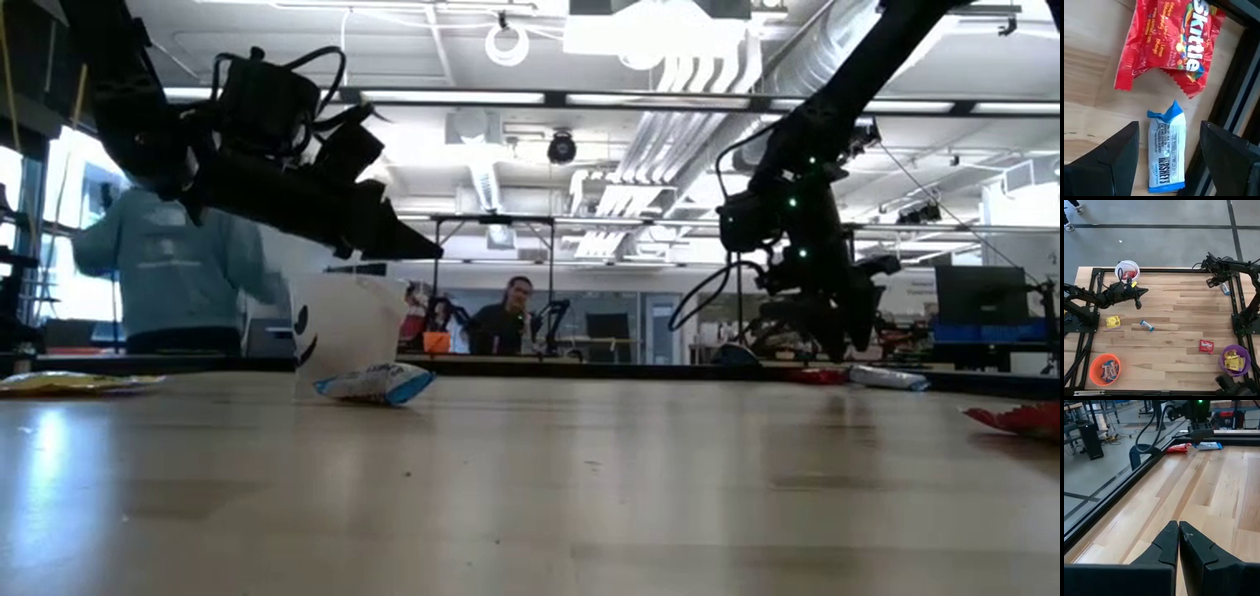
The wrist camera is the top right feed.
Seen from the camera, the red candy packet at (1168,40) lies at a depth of 110 millimetres.
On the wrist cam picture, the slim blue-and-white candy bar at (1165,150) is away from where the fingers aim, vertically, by 30 millimetres down.
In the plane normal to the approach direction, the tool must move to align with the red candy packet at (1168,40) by 3 millimetres left and 51 millimetres up.
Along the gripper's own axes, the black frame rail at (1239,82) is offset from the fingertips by 58 millimetres right, 17 millimetres up and 46 millimetres forward.
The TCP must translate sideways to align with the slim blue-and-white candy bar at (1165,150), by 3 millimetres left.
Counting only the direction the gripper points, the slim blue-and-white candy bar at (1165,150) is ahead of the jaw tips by 19 millimetres.
